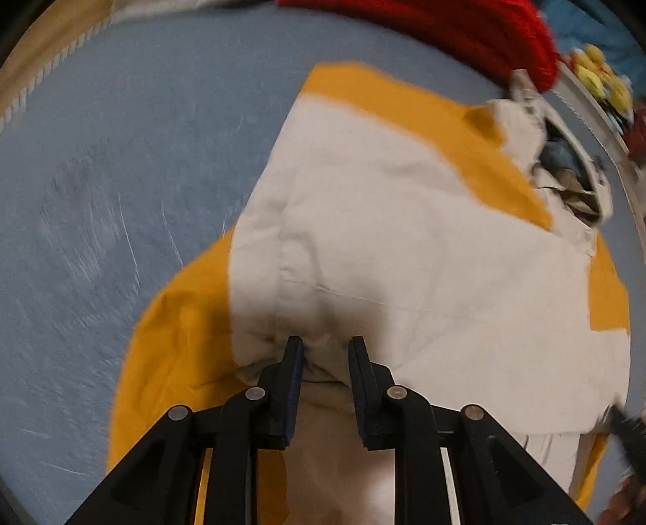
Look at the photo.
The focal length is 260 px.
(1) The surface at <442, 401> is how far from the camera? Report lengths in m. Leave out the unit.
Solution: 0.118
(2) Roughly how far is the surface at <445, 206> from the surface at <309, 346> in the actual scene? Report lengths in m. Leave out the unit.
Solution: 0.123
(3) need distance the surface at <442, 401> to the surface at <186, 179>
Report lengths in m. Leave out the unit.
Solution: 0.225
